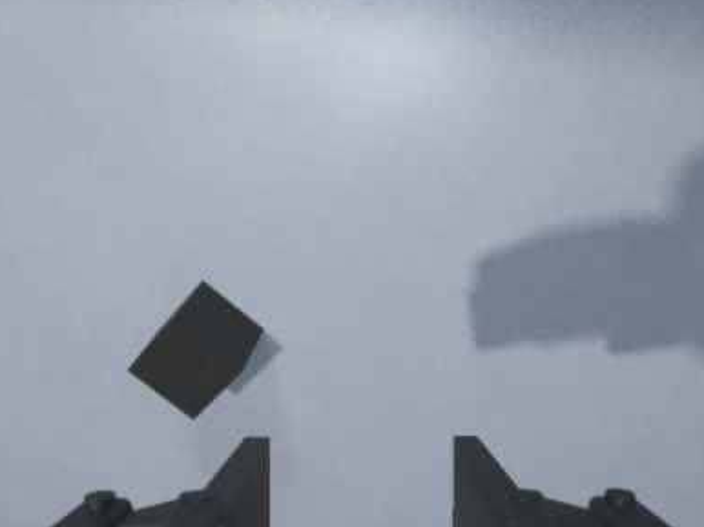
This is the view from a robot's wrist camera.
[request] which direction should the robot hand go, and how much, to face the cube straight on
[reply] Left by 6.4 cm; up by 1.1 cm
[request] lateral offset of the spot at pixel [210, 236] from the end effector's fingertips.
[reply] Left by 6.3 cm
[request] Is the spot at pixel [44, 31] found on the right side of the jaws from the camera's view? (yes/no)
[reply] No
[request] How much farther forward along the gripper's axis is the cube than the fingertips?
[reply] 12.4 cm
